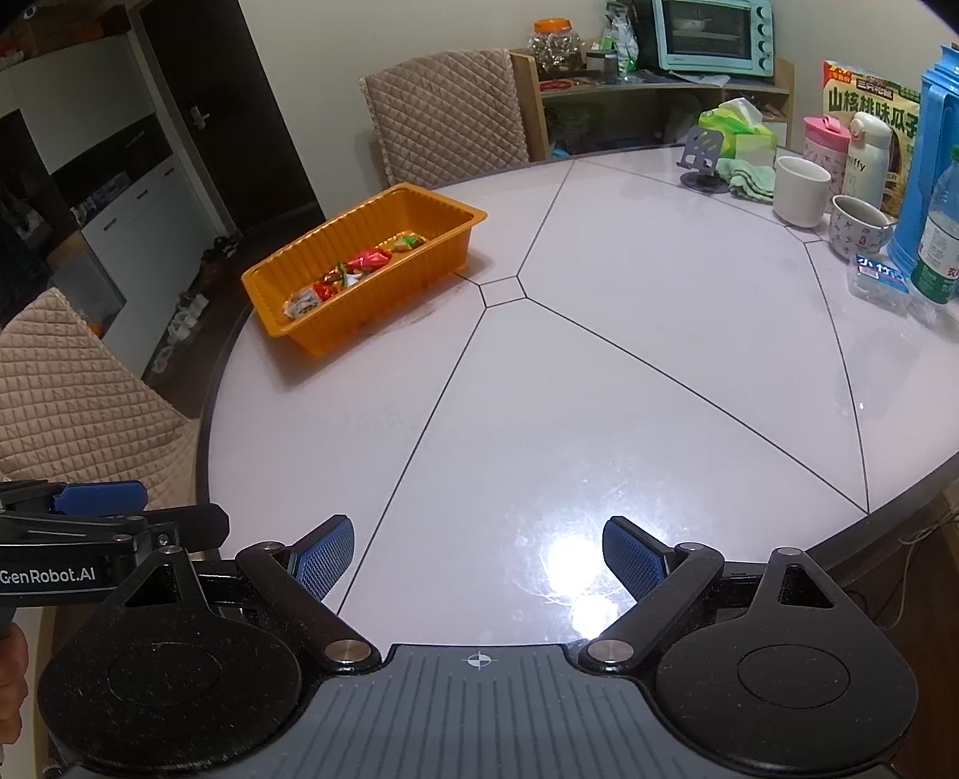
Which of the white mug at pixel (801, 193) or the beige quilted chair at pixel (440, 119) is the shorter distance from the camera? The white mug
